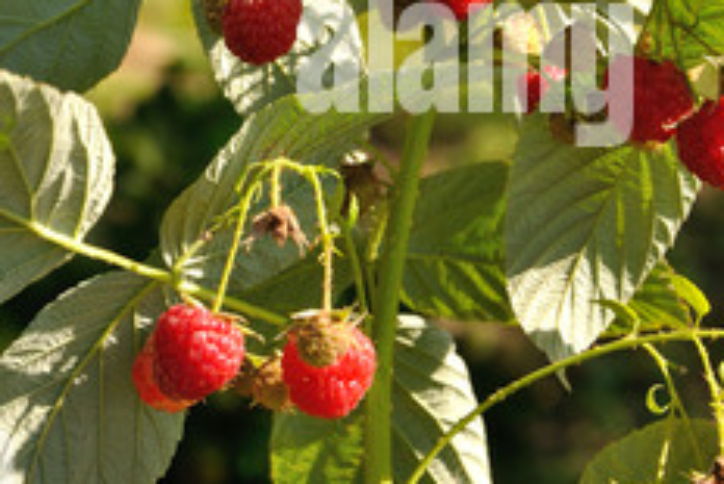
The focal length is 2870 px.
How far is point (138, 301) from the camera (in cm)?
62.5
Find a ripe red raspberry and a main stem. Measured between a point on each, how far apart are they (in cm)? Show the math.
Ripe red raspberry: pixel (326, 366), depth ≈ 58.2 cm
Main stem: pixel (379, 444), depth ≈ 62.6 cm
Gap across the image ≈ 2.3 cm
Depth gap = 62.6 - 58.2 = 4.4 cm
Distance = √(gap across the image² + depth gap²) = √(2.3² + 4.4²) = 5.0 cm
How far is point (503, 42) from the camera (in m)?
0.616
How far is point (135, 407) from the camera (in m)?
0.622
